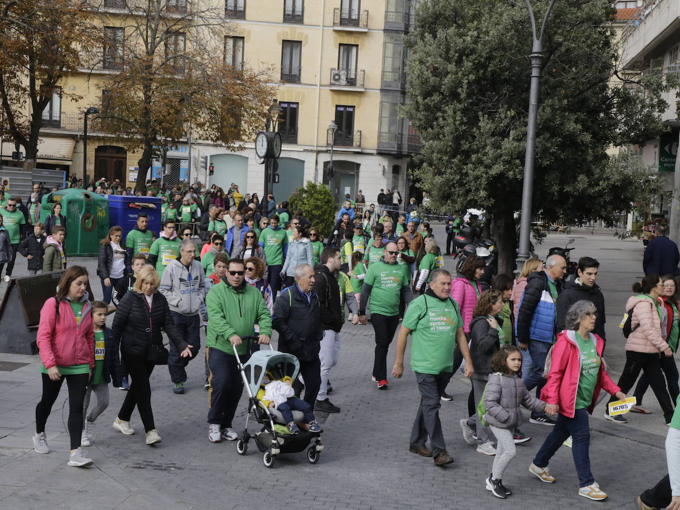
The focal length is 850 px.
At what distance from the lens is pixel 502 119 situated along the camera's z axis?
1710 centimetres

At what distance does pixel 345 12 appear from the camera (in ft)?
156

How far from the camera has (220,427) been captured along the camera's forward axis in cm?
792

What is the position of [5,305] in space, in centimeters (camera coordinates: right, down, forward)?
(-439, 67, 1111)

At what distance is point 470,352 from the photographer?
26.6 ft

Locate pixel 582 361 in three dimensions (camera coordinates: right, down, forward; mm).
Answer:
(1921, 839, 6731)

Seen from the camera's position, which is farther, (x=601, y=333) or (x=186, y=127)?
(x=186, y=127)

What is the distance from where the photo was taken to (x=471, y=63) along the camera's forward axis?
16892 millimetres

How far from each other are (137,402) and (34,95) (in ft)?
91.0

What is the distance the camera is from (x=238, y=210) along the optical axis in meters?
21.2

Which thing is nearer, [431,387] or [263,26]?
[431,387]

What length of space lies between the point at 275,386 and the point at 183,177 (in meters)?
41.2

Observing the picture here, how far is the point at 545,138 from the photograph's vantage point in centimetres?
1665

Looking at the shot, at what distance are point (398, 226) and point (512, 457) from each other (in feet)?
49.2

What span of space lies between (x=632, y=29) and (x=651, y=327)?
79.3 feet

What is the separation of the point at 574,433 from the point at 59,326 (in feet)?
13.8

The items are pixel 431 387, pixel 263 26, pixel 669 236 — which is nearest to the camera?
pixel 431 387

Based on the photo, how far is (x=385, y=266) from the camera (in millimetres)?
10480

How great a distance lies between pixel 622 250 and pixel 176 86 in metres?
19.7

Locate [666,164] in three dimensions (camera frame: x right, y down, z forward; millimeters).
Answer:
(9282, -2574, 24215)

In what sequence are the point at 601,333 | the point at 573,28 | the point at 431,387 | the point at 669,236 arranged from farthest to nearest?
the point at 669,236, the point at 573,28, the point at 601,333, the point at 431,387

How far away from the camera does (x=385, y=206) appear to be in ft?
130

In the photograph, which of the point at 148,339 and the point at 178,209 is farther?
the point at 178,209
